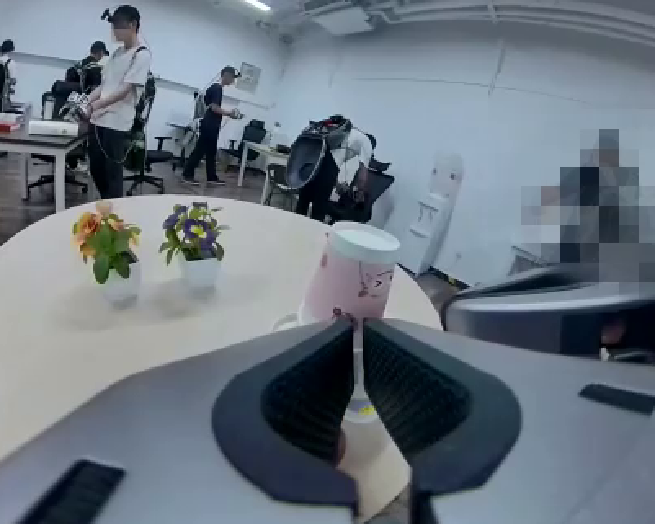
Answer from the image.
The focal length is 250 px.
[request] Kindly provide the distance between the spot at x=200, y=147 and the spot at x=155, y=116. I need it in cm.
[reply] 143.3 cm.
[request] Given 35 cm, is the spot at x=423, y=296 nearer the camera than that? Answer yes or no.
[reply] No.
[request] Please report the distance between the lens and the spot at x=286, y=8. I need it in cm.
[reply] 270.1 cm.
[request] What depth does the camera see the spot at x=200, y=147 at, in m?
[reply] 3.158 m.
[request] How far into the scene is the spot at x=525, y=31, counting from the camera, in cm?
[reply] 130.4 cm.
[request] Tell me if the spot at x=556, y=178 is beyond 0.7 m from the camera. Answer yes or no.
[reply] Yes.
